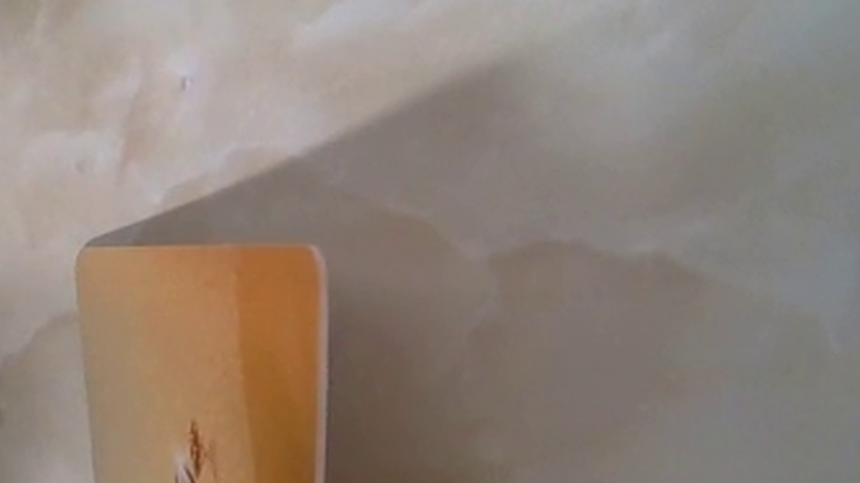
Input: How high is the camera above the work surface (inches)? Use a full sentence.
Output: The lens's height over the work surface is 3.5 inches.
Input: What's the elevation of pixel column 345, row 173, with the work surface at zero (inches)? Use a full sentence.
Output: Pixel column 345, row 173 is 0.0 inches above the work surface.
